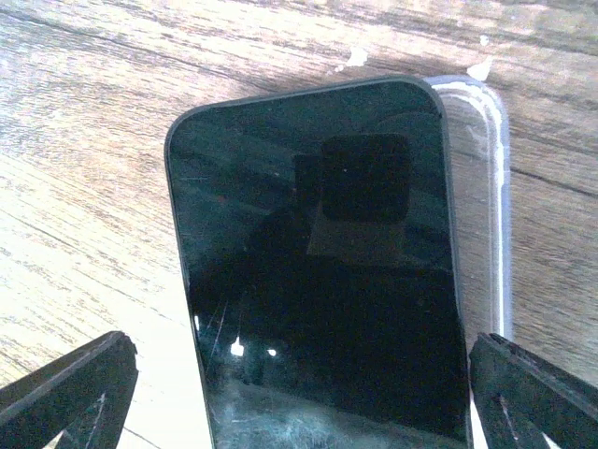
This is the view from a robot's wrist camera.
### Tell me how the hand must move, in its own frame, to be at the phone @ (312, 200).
right 0.2 cm, up 3.8 cm, forward 1.3 cm

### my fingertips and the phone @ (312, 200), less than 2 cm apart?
no

